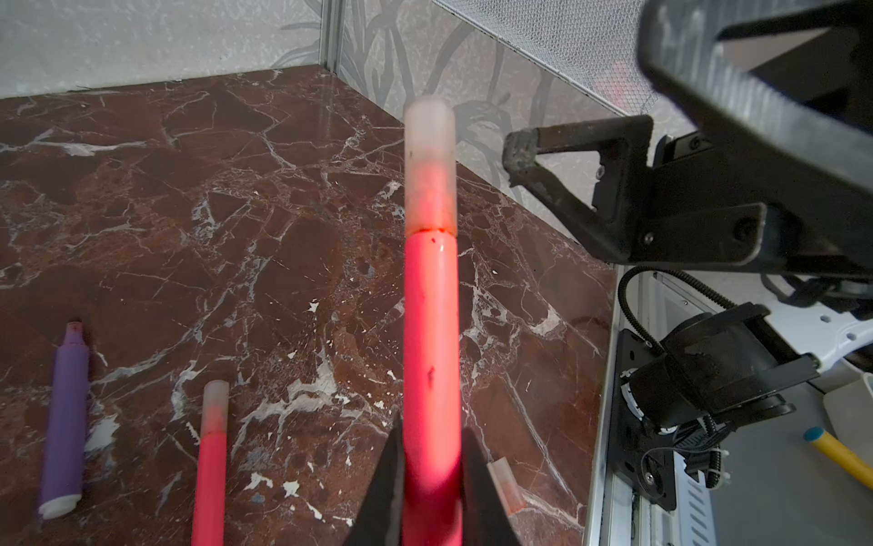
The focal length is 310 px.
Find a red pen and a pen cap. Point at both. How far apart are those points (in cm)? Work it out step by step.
Red pen: at (432, 365), depth: about 7.7 cm
Pen cap: at (428, 120), depth: about 8.5 cm
Difference across the image: about 6.1 cm
Depth difference = 8.5 - 7.7 = 0.8 cm
Distance = sqrt(difference across the image^2 + depth difference^2) = sqrt(6.1^2 + 0.8^2) = 6.2 cm
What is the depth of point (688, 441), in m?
0.34
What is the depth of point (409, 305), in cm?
8.1
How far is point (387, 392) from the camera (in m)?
0.28
